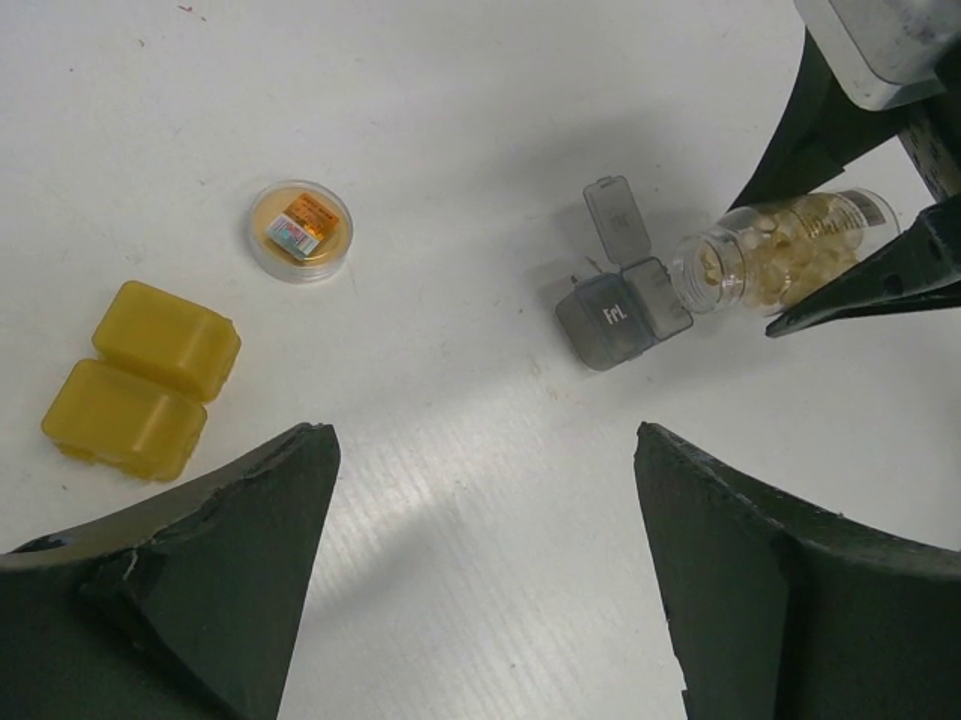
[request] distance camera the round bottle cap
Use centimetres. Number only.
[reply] 22.6
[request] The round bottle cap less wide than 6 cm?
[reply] yes
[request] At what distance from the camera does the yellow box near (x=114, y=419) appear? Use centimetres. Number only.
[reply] 17.6
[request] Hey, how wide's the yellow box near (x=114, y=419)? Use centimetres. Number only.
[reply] 2.7
